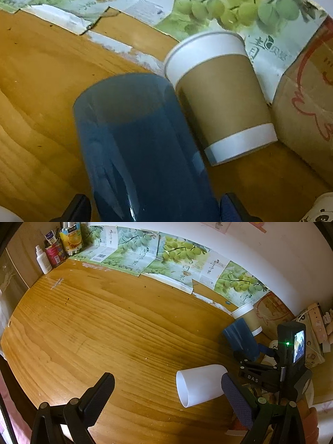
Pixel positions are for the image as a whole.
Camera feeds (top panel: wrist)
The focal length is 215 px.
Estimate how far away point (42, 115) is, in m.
0.170
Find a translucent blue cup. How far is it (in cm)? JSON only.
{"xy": [146, 172], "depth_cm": 10.1}
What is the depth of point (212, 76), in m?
0.129
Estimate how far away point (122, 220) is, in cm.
9.7
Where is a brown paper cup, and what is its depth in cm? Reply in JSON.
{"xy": [222, 96], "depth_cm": 12.7}
